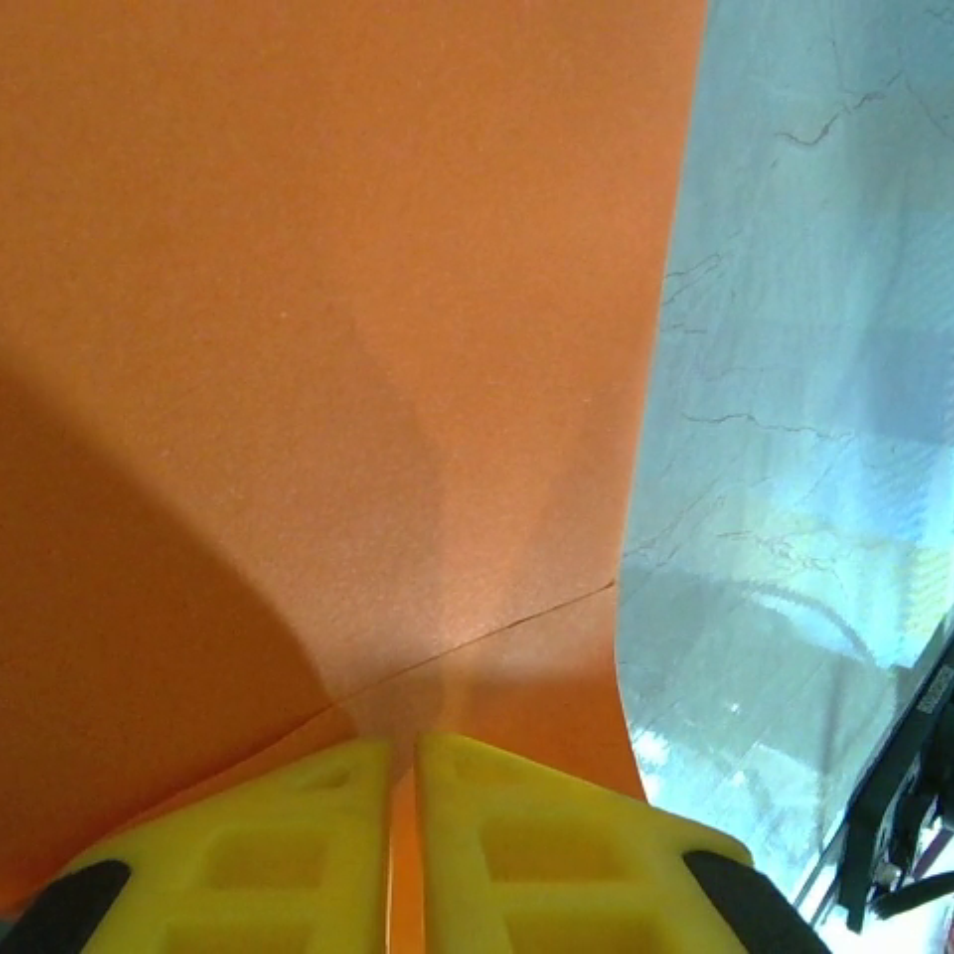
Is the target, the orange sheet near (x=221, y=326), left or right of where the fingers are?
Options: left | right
left
